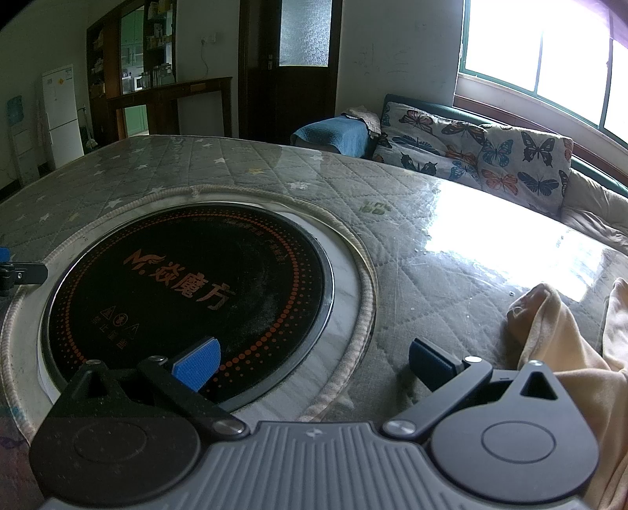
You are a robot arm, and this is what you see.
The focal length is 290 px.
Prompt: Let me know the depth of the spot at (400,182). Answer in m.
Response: 0.359 m

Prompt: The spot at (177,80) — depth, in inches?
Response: 88.1 in

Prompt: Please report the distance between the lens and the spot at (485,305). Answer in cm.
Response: 18.4 cm

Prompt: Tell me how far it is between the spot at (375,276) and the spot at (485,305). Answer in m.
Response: 0.086 m

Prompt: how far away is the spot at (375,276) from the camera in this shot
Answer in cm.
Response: 20.6 cm

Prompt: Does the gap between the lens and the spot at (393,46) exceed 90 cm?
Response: yes

